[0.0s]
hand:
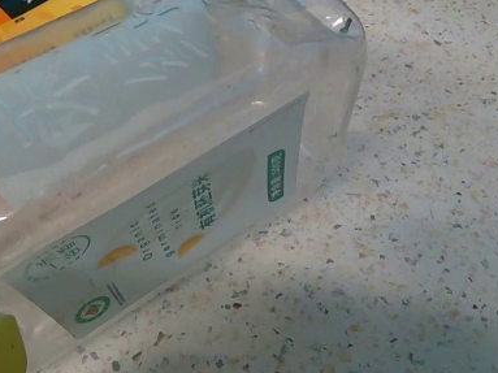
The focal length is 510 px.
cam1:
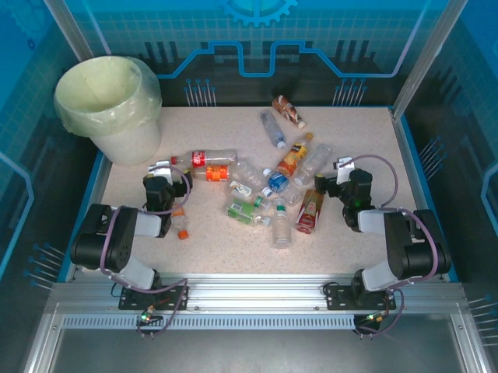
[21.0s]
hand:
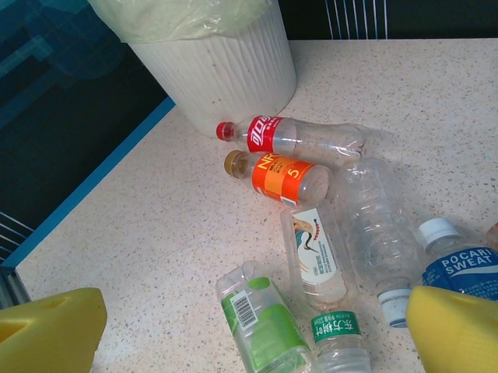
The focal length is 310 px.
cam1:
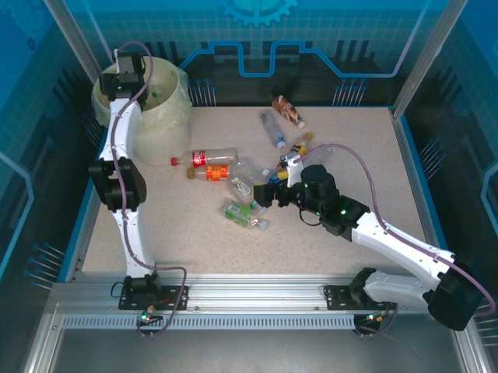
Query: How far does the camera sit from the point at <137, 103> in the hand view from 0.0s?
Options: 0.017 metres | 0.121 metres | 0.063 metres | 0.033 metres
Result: 0.121 metres
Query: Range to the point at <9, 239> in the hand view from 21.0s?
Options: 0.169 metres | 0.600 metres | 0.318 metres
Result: 0.600 metres
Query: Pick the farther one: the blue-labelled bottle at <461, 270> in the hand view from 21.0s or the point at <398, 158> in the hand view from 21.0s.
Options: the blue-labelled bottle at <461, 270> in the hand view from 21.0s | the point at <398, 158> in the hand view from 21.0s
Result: the point at <398, 158> in the hand view from 21.0s
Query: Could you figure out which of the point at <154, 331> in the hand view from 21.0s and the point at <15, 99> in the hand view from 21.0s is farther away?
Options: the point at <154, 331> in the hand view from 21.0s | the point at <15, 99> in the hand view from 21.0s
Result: the point at <15, 99> in the hand view from 21.0s
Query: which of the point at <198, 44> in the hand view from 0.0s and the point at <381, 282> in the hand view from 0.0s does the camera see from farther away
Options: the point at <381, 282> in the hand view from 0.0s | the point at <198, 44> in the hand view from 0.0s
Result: the point at <381, 282> in the hand view from 0.0s
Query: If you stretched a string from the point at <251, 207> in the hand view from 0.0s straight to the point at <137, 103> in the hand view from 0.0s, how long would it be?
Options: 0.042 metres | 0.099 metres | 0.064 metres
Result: 0.064 metres
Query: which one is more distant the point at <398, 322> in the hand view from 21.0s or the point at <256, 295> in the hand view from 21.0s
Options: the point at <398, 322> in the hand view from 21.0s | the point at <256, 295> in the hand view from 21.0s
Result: the point at <256, 295> in the hand view from 21.0s
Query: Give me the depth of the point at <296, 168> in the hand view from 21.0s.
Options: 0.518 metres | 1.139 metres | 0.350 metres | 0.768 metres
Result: 0.350 metres
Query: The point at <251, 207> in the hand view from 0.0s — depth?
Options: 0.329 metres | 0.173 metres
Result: 0.173 metres
